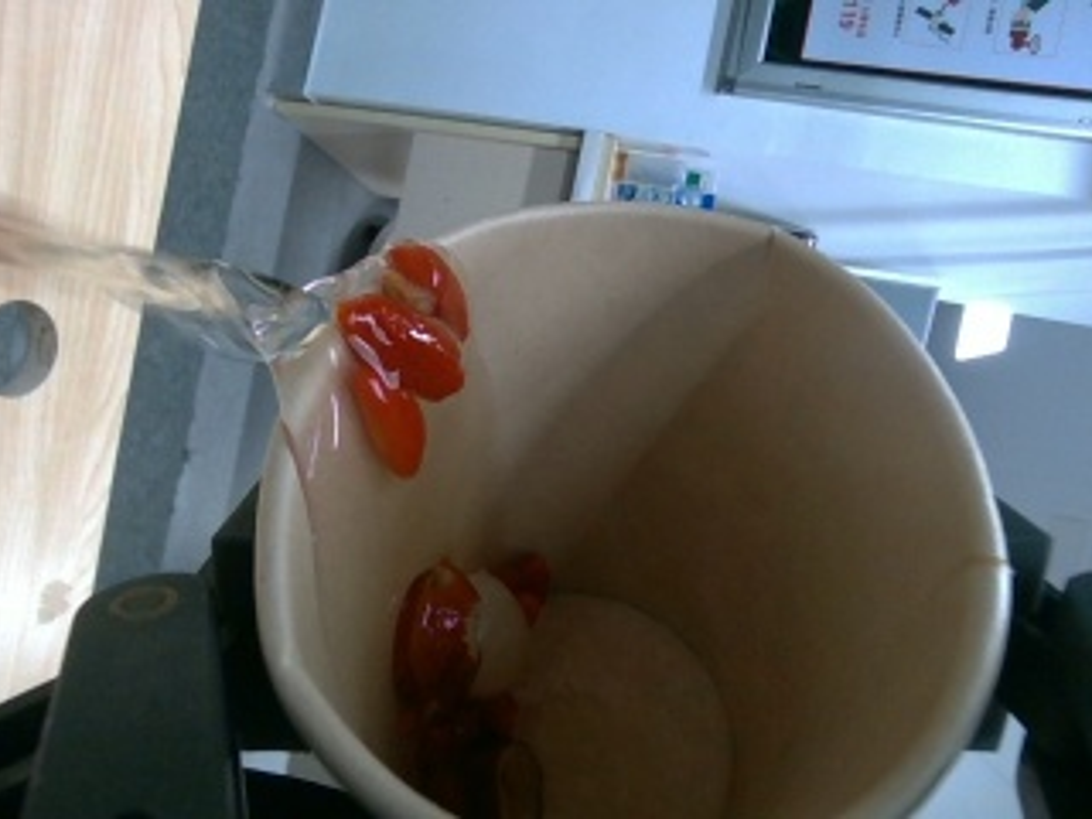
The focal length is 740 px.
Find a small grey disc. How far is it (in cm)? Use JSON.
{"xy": [18, 342], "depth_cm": 37.2}
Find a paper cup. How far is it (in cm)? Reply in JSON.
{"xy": [766, 462], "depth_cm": 11.1}
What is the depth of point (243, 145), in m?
1.490
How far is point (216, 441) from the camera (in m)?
1.597
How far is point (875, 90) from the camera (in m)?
1.311
